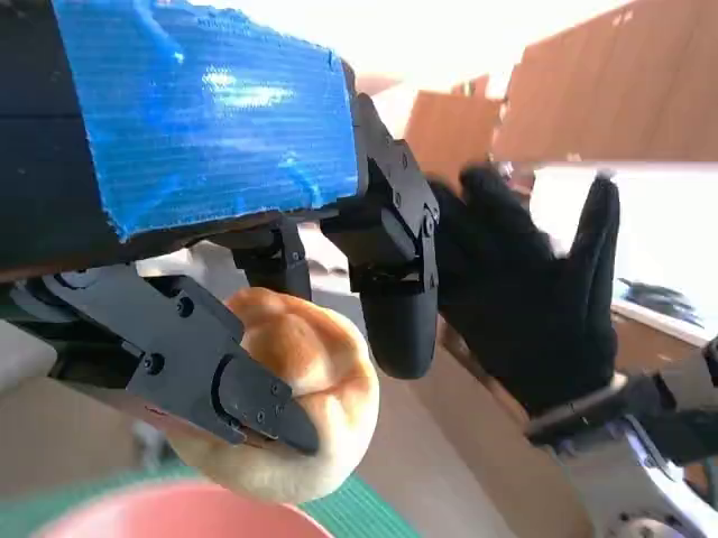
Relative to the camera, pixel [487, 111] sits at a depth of 3463 millimeters.
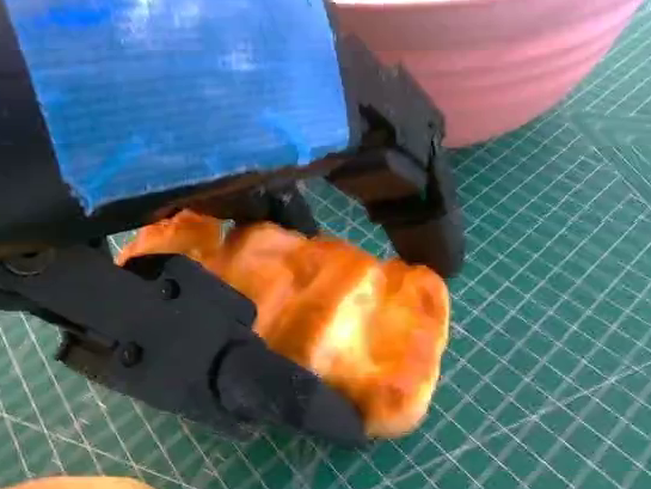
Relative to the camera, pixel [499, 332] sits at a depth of 168 millimeters.
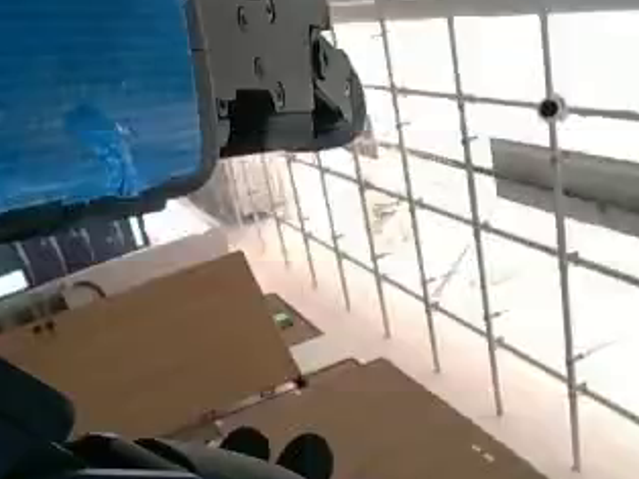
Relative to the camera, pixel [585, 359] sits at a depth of 3648 millimeters.
